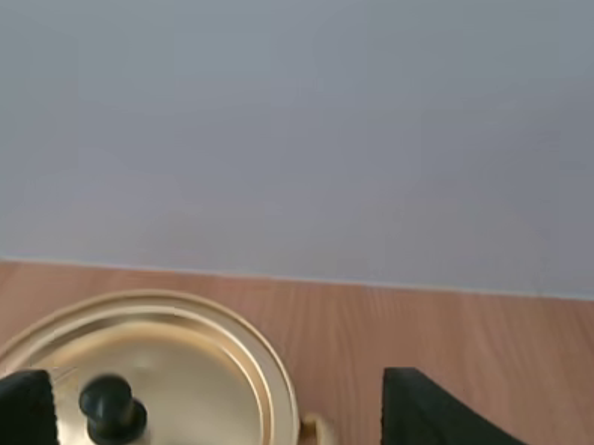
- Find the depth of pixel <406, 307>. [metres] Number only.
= 0.442
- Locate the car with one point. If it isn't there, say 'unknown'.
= unknown
